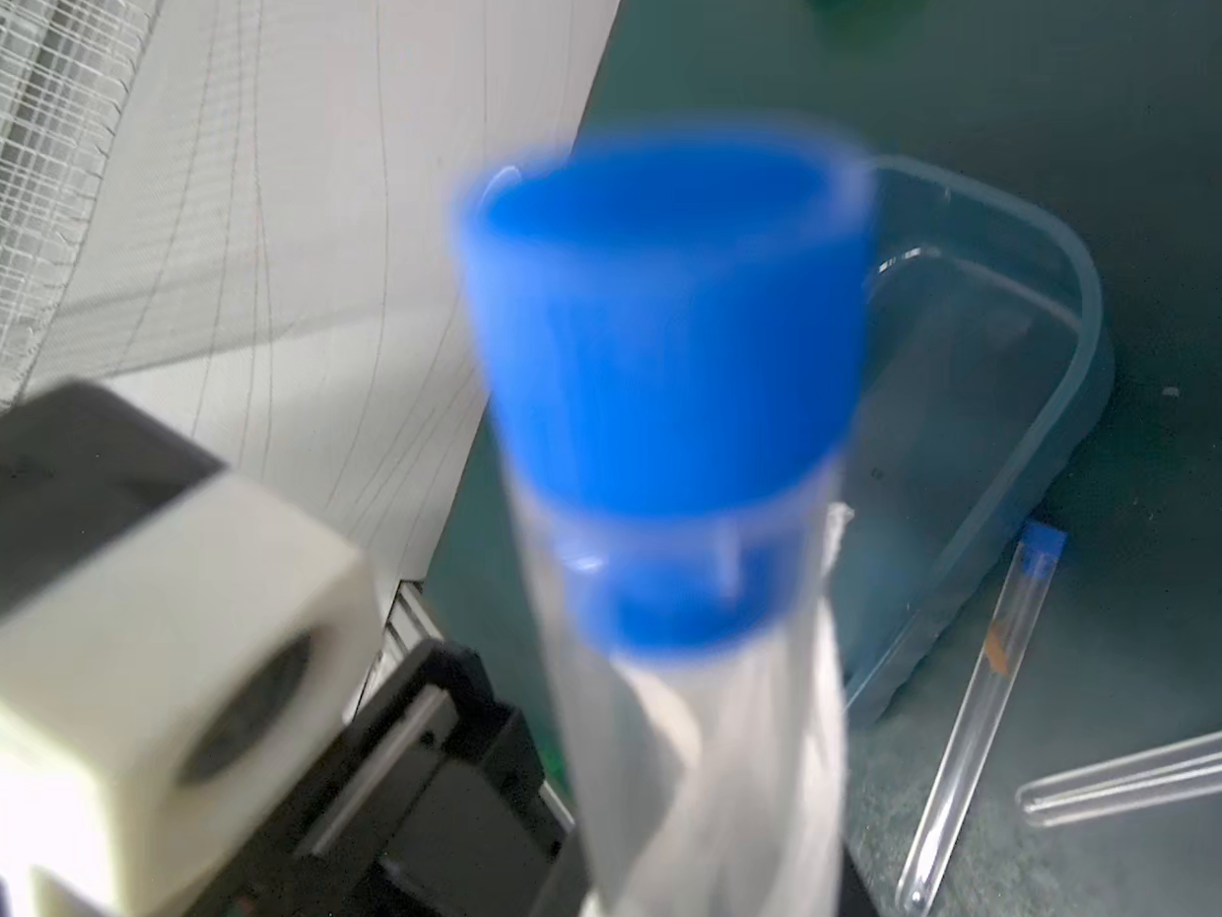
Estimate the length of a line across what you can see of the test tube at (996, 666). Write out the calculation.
Physical span ≈ 16.1 cm
Opposite edges: (907, 913), (1047, 526)
Span in pixels = √((1047 − 907)² + (913 − 526)²) = 412 px
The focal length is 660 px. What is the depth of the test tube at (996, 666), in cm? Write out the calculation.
Distance = focal length × physical span / span in pixels = 660 × 16.1 / 412 = 25.8 cm
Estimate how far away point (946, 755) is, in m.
0.279
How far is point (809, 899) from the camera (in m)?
0.072
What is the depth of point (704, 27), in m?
0.567
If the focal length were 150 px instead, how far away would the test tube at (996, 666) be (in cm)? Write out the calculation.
Distance = focal length × physical span / span in pixels = 150 × 16.1 / 412 = 5.9 cm
